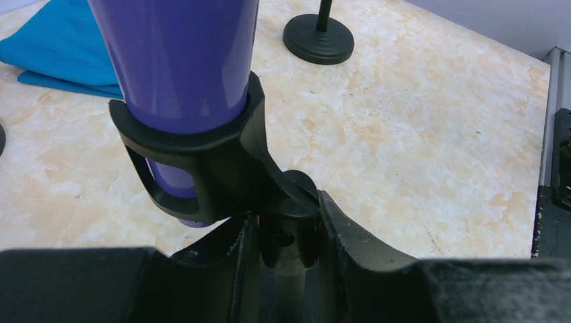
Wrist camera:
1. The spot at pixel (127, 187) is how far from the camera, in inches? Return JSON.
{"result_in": 10.9}
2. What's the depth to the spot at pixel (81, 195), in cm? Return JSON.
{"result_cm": 26.5}
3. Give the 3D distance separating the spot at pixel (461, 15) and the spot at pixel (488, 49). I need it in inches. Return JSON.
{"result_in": 4.6}
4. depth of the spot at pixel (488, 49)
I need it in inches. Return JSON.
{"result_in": 21.0}
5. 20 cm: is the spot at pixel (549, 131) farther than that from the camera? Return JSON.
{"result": true}
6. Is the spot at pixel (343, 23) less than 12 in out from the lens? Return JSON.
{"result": false}
